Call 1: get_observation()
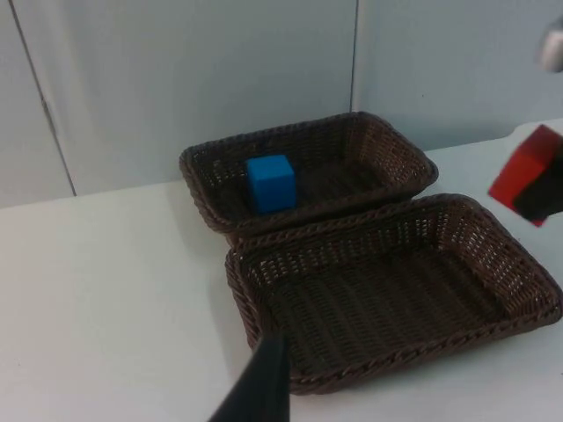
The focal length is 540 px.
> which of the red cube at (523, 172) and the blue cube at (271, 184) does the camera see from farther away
The blue cube.
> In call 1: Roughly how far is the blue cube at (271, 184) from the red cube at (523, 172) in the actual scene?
313 millimetres.
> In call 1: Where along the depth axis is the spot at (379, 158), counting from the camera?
741 millimetres.
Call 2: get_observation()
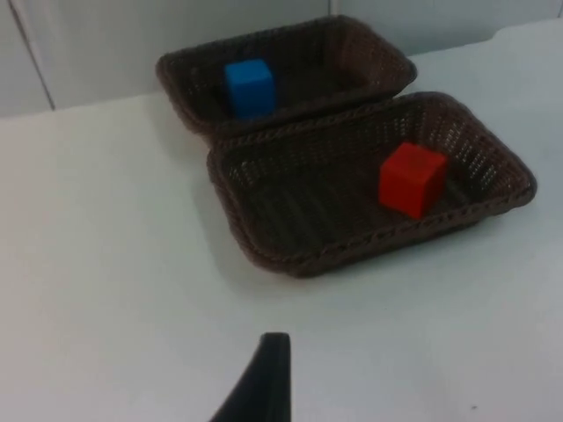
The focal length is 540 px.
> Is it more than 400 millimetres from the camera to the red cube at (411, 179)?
Yes.
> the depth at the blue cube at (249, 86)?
649 millimetres.
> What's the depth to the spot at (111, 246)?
558 millimetres.
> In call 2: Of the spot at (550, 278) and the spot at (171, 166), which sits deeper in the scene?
The spot at (171, 166).
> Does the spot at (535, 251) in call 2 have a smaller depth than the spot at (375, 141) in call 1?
Yes.
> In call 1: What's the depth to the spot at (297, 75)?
720 millimetres.
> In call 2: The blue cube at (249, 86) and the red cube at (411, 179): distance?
241 millimetres.
